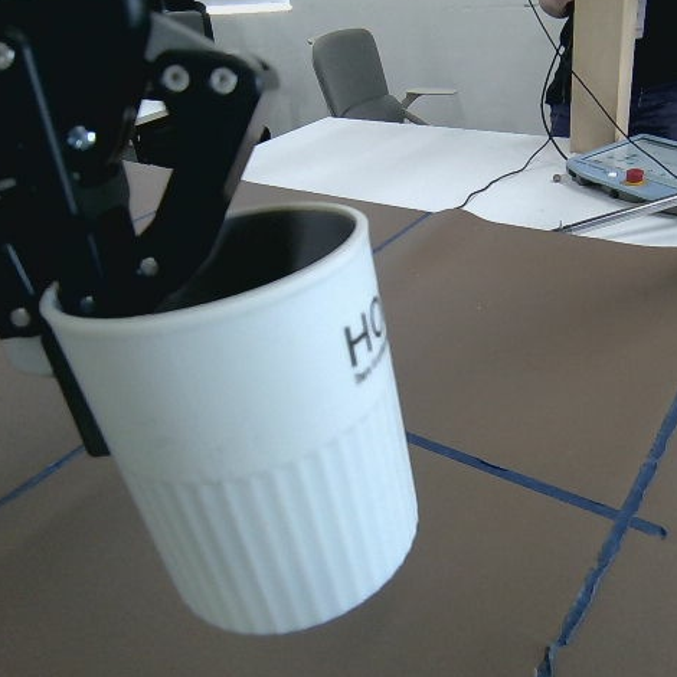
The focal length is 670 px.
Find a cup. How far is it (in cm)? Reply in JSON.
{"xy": [245, 408], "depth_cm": 16.1}
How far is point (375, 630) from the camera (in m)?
0.381
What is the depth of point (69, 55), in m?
0.155
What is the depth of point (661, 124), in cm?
143.7
